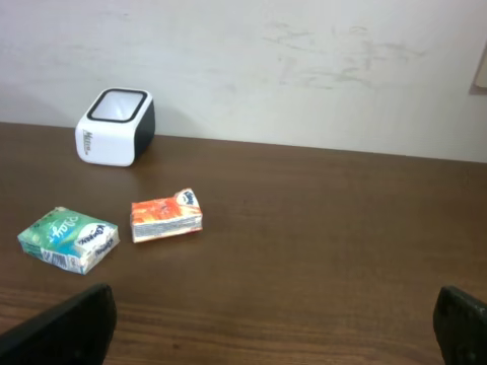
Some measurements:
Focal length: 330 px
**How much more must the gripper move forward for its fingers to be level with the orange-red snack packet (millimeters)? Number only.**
235

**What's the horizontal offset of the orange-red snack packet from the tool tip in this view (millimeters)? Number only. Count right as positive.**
-117

